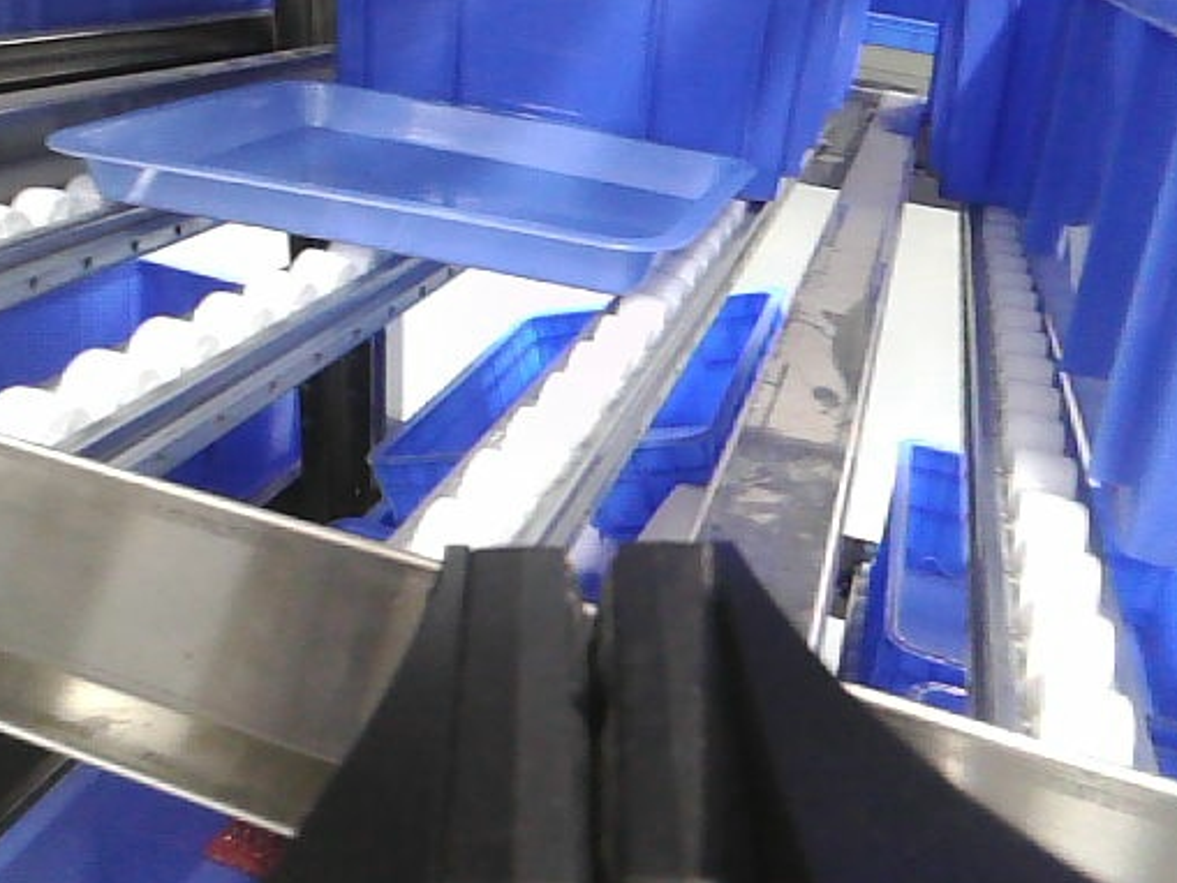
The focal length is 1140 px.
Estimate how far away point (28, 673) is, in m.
0.31
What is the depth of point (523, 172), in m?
0.70
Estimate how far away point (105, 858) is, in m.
0.73
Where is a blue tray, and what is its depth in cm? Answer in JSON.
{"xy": [398, 176], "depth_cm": 65.5}
